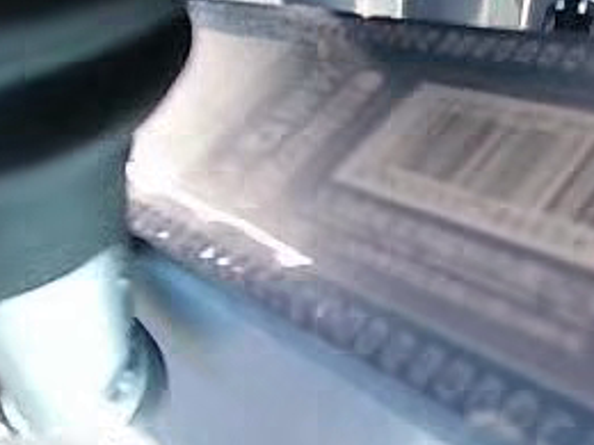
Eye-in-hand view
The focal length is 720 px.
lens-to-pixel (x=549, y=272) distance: 64 millimeters.
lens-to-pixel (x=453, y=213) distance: 73 millimeters.
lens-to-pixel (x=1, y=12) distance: 49 millimeters.
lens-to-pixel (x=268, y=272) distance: 74 millimeters.
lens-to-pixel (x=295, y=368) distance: 69 millimeters.
